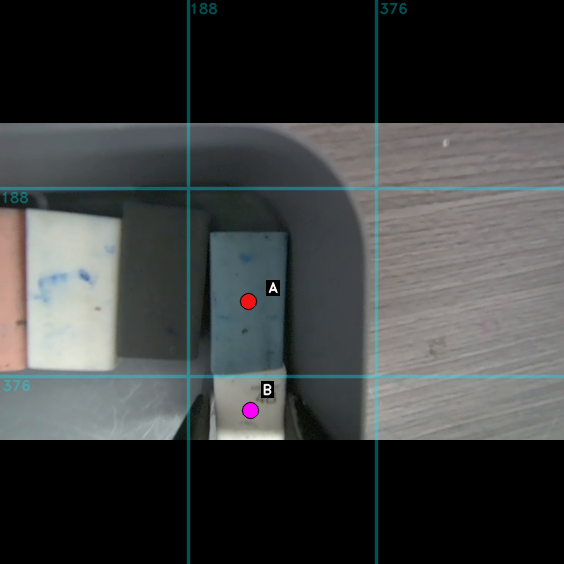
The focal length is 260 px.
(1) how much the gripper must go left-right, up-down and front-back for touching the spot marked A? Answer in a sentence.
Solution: For the tool tip to get to the spot marked A, move it 0.3 centimeters left, 3.6 centimeters up and 1.0 centimeters forward.
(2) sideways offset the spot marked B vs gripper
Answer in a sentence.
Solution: The lateral offset of the spot marked B from the gripper fingertips is 0.2 centimeters left.
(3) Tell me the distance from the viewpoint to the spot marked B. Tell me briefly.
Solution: The depth of the spot marked B is 8.8 centimeters.
